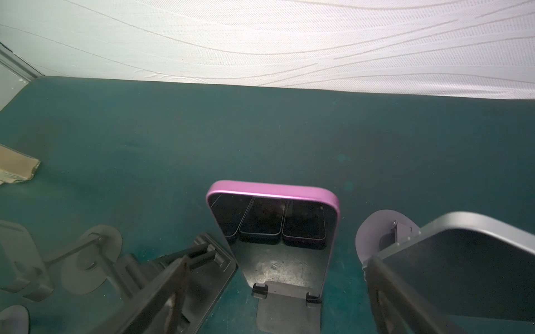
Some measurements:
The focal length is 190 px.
Would a 0.8 cm advance of the TCP along its approach vector fall short of the phone near (260,226)? Write 1 for yes and 0 for no.
1
